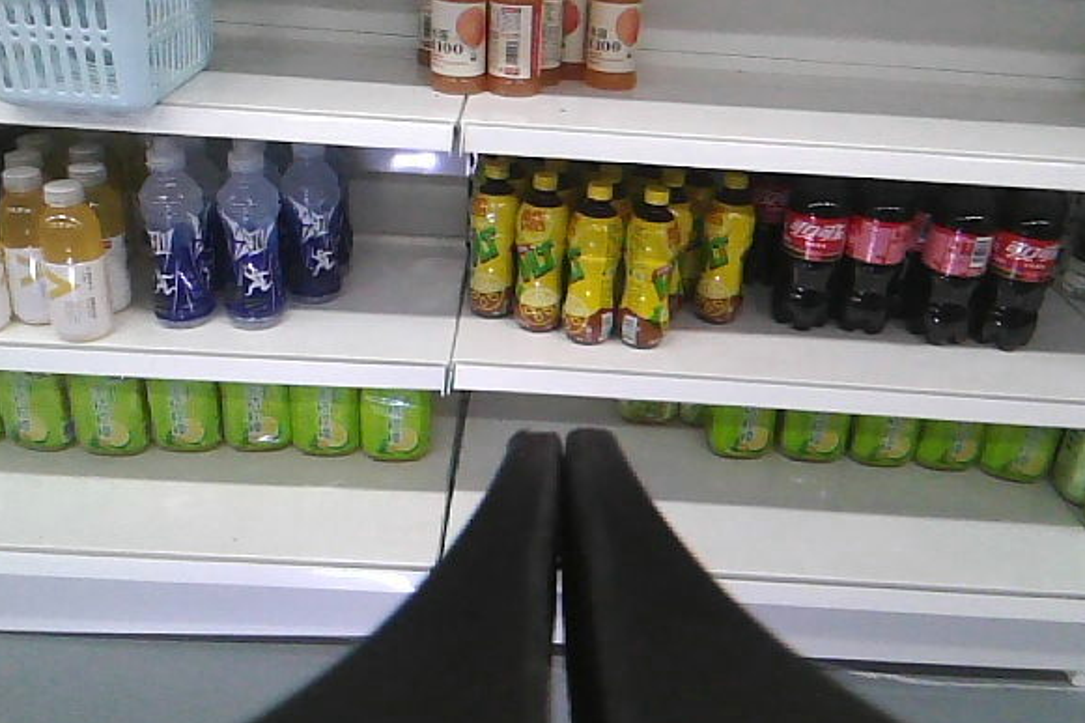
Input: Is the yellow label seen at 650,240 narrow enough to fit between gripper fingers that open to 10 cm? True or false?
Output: true
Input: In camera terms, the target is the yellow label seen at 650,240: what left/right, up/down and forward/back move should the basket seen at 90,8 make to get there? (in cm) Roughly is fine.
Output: right: 54 cm / down: 21 cm / forward: 24 cm
